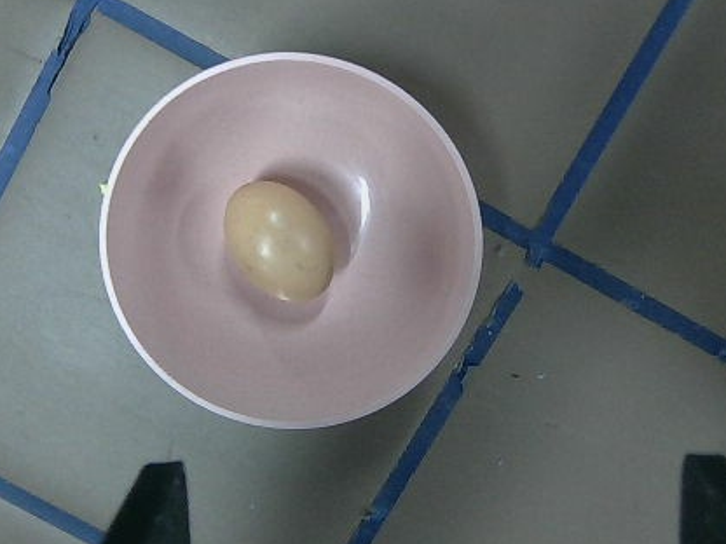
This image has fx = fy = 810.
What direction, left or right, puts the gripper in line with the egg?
left
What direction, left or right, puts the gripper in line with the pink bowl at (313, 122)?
left
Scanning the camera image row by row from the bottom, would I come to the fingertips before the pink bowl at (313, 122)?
yes
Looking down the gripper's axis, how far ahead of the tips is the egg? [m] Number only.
0.189
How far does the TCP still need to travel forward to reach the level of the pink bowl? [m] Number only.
0.213
